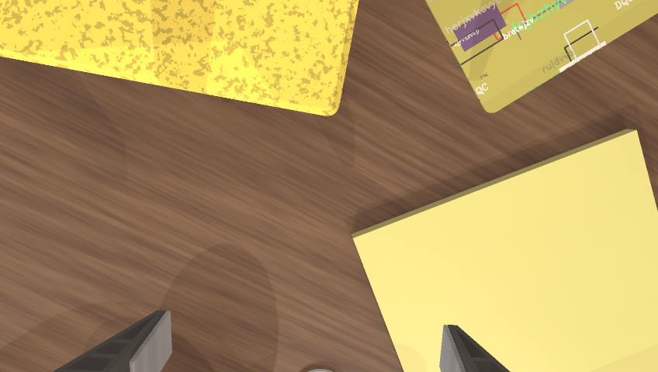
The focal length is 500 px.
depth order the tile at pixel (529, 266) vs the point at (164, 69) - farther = the tile at pixel (529, 266)
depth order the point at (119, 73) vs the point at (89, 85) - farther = the point at (89, 85)
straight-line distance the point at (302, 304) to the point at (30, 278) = 9.5cm
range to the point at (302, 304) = 17.9cm
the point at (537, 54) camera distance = 16.8cm
